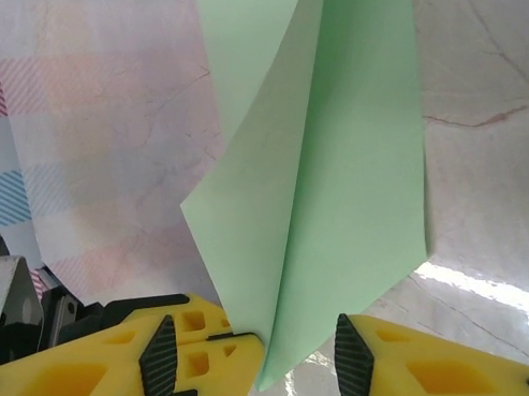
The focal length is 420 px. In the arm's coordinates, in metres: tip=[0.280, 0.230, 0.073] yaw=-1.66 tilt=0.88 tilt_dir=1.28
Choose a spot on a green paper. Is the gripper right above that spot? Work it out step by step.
Green paper: pixel (307, 216)
Where the gripper would land: (412, 247)
Offset right in the image ≈ -0.044 m
Offset up in the image ≈ -0.004 m
Image right, in the arm's axes = (cos(yaw), sin(yaw)) = (cos(-1.66), sin(-1.66)) = (-0.089, -0.996)
Image up, in the arm's axes = (-sin(yaw), cos(yaw)) = (0.996, -0.089)
Move = offset right * image right + offset up * image up = -0.044 * (-0.089, -0.996) + (-0.004) * (0.996, -0.089) = (0.000, 0.044) m
Target = tip + move = (0.280, 0.230) + (0.000, 0.044) = (0.280, 0.274) m
Length of the move = sqrt(0.000^2 + 0.044^2) = 0.044 m
Lined up (within 0.02 m)? 0.044 >= 0.02, so no
